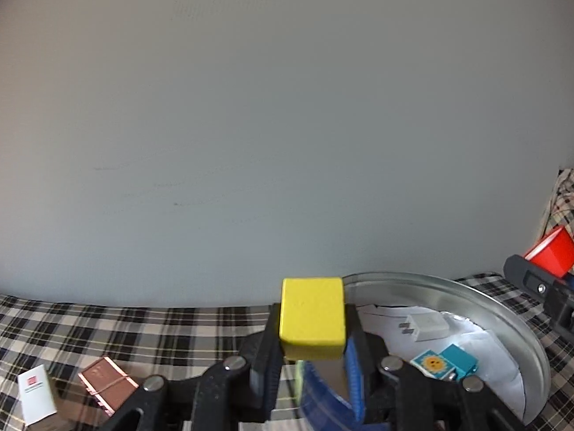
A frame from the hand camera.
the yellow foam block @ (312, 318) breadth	2.5 cm
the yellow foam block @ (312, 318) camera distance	10.1 cm
